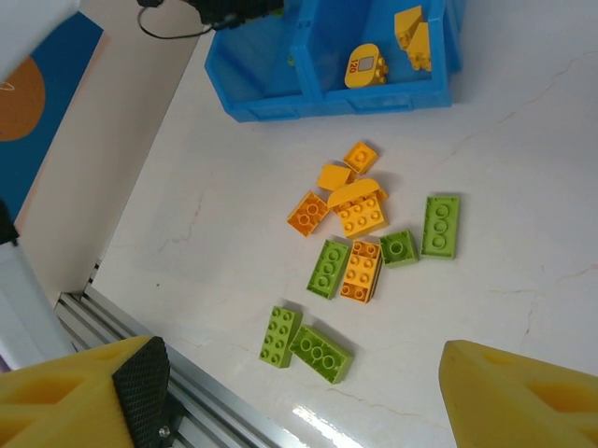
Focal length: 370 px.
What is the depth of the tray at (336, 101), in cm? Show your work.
Real size ≈ 31.7 cm
Opposite edges: (204, 65), (460, 49)
Apparent size = √((460 - 204)² + (65 - 49)²) = 256 px
Distance from the camera = focal length · real size / apparent size = 370 · 31.7 / 256 = 45.8 cm
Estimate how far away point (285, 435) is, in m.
0.40
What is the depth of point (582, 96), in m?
0.34
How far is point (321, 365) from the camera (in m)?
0.38
